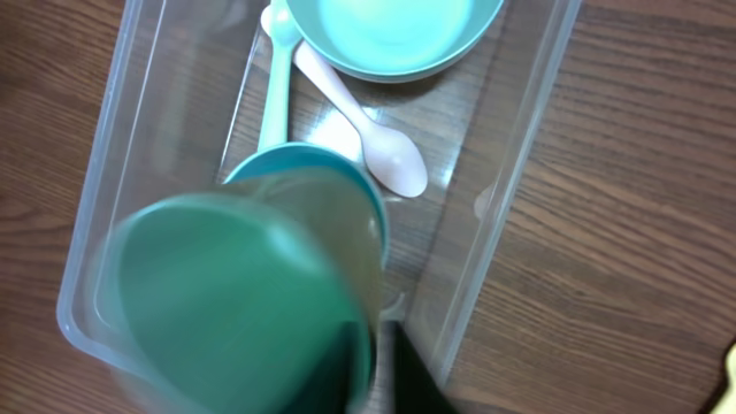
The real-world distance between pixel (549, 29) and pixel (29, 375) is approximately 430 mm.
The nearer to the camera, of pixel (549, 29) and pixel (46, 84), is pixel (549, 29).
Checking pixel (699, 291) against pixel (29, 375), the farther from the camera turns out to be pixel (29, 375).
The distance between the lens and pixel (537, 246) is 252 mm.
Pixel (112, 52) is at a depth of 273 mm.
The distance between the lens and pixel (521, 342) is 257 mm.
The direct distance between pixel (112, 52) and pixel (537, 246) works out to 335 mm.
